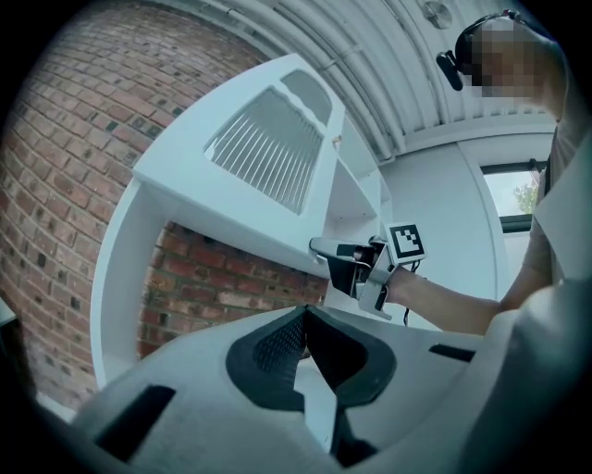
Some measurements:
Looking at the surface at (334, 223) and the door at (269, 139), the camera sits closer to the door at (269, 139).
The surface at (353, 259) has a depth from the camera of 0.218 m.
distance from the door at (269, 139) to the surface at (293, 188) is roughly 0.099 m
